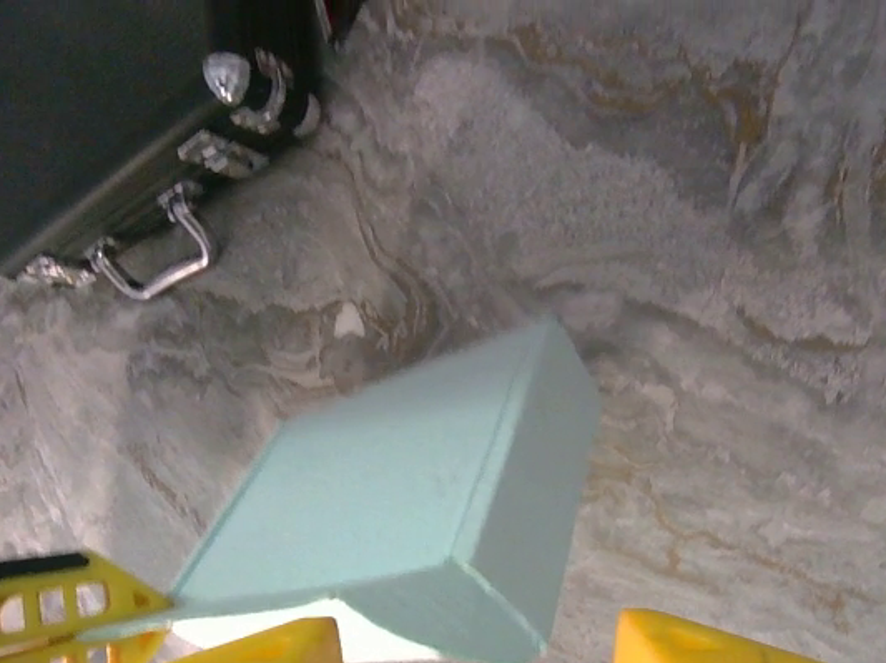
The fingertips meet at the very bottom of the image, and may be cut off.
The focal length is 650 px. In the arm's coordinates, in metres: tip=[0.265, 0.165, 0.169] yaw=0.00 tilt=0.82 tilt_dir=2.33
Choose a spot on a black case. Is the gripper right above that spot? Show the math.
Black case: at (108, 128)
Spot straight below the gripper: (749, 544)
Offset right in the picture ≈ -0.299 m
Offset up in the picture ≈ 0.218 m
Picture right, in the arm's axes = (cos(yaw), sin(yaw)) = (cos(0.00), sin(0.00)) = (1.000, 0.000)
Picture up, in the arm's axes = (-sin(yaw), cos(yaw)) = (0.000, 1.000)
Move = offset right · picture right + offset up · picture up = -0.299 · (1.000, 0.000) + 0.218 · (0.000, 1.000) = (-0.299, 0.218) m
New position = tip + move = (0.265, 0.165) + (-0.299, 0.218) = (-0.034, 0.383) m
Length of the move = √((-0.299)² + 0.218²) = 0.370 m
Lined up (within 0.02 m)? 0.370 ≥ 0.02, so no
